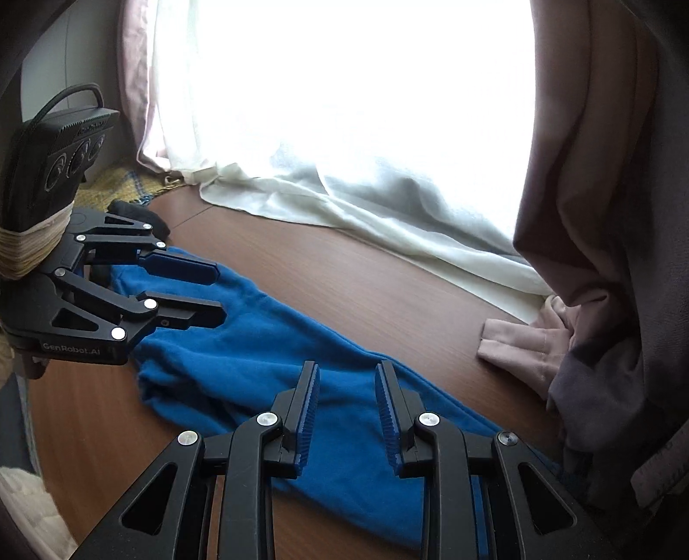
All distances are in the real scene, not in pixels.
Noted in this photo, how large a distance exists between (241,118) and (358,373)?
22.86 inches

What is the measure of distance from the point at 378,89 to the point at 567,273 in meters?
0.343

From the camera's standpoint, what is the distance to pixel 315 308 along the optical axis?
308mm

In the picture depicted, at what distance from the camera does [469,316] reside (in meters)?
0.294

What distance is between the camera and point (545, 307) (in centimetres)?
27.2

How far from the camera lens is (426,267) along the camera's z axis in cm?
36.0

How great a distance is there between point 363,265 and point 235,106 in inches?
18.78

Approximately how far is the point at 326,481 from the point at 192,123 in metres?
0.748

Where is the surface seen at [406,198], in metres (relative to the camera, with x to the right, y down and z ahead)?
(0.103, -0.137, 0.423)

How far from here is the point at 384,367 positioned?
4.17 inches

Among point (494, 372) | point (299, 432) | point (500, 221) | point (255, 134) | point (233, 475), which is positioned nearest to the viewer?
point (233, 475)

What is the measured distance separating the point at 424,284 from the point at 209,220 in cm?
42.1

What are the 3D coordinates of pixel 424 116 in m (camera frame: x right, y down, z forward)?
(0.111, -0.231, 0.314)

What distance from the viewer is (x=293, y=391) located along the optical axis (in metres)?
0.091

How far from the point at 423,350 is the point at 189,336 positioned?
0.247 m

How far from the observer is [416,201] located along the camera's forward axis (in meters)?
0.417

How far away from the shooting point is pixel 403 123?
1.120 ft

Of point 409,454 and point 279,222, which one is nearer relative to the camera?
point 409,454

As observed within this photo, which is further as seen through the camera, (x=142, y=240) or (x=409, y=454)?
(x=142, y=240)

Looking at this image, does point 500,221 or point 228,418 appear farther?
point 500,221

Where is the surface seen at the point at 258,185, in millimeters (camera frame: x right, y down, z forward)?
(-193, -213, 551)

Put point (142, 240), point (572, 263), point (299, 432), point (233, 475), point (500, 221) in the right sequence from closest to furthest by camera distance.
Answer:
1. point (233, 475)
2. point (299, 432)
3. point (142, 240)
4. point (572, 263)
5. point (500, 221)

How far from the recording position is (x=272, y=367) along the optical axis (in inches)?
8.56
